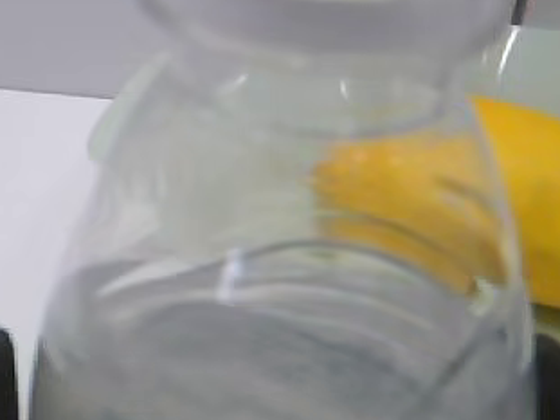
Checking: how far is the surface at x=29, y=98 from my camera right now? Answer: 375mm
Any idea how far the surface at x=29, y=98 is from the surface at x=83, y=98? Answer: 23mm
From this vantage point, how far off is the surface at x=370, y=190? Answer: 313mm
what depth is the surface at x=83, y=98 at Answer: 378mm
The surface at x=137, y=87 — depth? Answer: 389mm
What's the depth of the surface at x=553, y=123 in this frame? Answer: 268mm
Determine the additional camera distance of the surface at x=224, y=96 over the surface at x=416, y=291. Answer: 60mm
